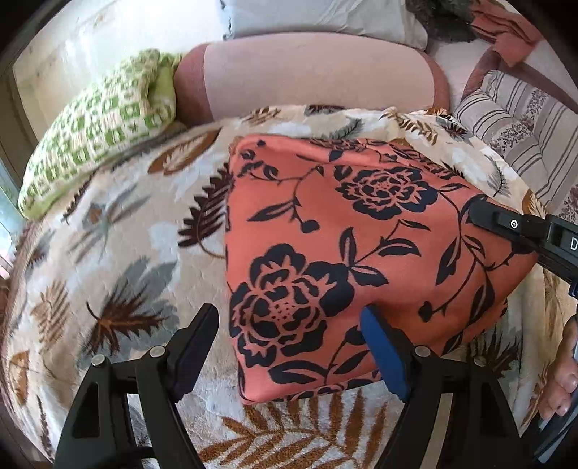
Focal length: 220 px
Input: How far off is pixel x=205, y=250 from whoever took this picture, in m?
Output: 0.223m
Input: what is distance of pixel x=142, y=198 to the camera
Use m.
Output: 0.283m
Input: Locate a pink bolster with one point.
Output: x=310, y=75
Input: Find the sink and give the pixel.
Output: Not found
